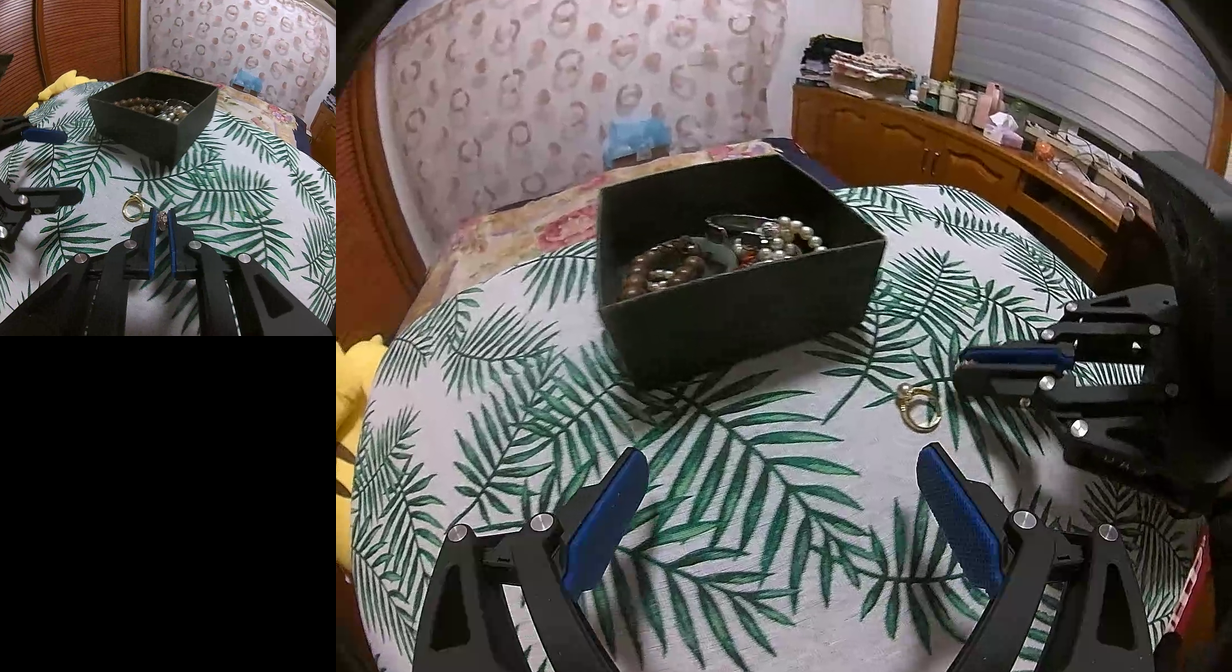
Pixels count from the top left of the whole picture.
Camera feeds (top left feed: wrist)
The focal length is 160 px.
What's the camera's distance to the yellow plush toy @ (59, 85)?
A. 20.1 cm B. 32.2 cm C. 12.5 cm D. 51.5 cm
D. 51.5 cm
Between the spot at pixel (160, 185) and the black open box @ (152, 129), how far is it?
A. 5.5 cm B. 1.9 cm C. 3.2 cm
A. 5.5 cm
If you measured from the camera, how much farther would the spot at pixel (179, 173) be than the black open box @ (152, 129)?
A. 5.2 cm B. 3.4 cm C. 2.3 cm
C. 2.3 cm
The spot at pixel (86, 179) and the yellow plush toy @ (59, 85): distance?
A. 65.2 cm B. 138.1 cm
A. 65.2 cm
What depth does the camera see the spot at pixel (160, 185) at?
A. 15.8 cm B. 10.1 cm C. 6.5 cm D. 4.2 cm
A. 15.8 cm
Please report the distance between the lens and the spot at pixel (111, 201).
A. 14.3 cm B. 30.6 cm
A. 14.3 cm
